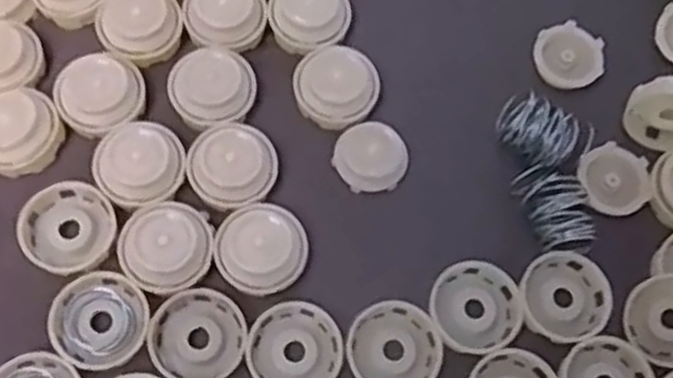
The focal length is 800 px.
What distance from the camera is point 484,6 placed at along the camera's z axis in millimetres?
641

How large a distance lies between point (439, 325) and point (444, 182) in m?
0.103

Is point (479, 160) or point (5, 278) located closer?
point (5, 278)

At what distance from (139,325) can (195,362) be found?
43 mm

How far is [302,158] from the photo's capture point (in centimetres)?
57.1

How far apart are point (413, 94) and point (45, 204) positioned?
27.0 cm

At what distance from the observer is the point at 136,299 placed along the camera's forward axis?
0.526 metres

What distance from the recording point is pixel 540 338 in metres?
0.530

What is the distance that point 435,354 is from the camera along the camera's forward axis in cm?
52.5

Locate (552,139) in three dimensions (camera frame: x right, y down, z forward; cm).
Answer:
(14.9, -3.4, 55.1)

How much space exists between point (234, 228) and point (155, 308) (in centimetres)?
7.2

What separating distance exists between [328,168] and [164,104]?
126 mm

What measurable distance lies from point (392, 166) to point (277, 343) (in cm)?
14.3

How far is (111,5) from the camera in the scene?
56.7cm

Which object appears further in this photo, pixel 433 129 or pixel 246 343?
pixel 433 129

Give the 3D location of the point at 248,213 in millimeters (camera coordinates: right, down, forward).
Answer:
(-58, 17, 530)

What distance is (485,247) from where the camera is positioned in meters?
0.555

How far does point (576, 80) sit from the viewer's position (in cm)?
60.3

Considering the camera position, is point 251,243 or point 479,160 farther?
point 479,160

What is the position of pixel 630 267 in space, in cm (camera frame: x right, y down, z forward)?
(20.4, 5.4, 55.3)

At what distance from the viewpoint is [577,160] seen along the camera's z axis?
553 millimetres
